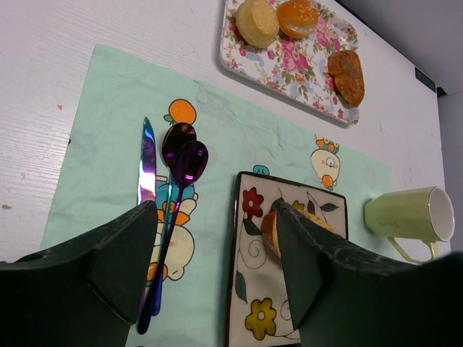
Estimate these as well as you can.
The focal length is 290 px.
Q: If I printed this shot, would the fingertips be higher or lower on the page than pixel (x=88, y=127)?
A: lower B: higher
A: A
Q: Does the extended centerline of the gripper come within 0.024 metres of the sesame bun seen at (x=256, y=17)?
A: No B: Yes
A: A
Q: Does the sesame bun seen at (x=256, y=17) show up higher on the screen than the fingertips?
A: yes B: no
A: A
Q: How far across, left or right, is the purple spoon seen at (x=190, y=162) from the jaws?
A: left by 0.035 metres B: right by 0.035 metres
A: A
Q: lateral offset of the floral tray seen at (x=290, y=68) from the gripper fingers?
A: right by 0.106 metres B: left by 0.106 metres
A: A
